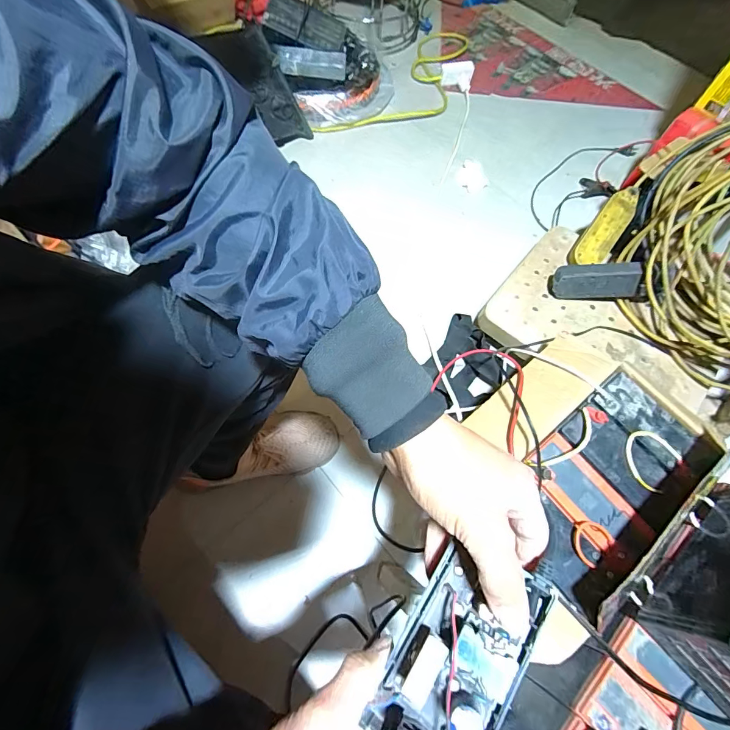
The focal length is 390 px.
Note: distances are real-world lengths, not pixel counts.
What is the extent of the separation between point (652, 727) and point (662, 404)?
0.393 m

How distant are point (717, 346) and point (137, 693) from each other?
89.5cm

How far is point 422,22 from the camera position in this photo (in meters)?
1.265

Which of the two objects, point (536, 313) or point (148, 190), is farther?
point (536, 313)

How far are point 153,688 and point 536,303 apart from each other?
779 millimetres

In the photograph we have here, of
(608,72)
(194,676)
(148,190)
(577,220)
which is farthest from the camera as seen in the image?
(608,72)

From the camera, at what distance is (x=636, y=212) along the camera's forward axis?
768 mm

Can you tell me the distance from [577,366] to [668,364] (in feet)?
0.820

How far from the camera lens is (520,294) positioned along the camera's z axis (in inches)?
30.35

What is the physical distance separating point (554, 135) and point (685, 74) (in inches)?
19.71

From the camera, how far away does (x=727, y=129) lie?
0.686m

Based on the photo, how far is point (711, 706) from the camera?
45.8 cm

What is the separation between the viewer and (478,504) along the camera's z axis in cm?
23.8

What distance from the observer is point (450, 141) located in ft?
3.516

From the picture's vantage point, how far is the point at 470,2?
1.339 m

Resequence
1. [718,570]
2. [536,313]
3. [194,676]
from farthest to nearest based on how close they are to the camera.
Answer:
[536,313] > [718,570] > [194,676]

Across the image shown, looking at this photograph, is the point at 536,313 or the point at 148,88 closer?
the point at 148,88

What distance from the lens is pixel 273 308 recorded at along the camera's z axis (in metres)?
0.235

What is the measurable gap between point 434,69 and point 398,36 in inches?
7.20

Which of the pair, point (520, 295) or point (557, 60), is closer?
point (520, 295)

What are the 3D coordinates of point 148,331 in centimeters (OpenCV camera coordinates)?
(-17.5, -2.7, 31.6)

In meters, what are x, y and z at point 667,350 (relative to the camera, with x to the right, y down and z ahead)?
(0.555, -0.027, 0.716)

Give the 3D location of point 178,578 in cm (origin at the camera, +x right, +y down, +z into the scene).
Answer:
(-30.2, 34.7, 63.4)
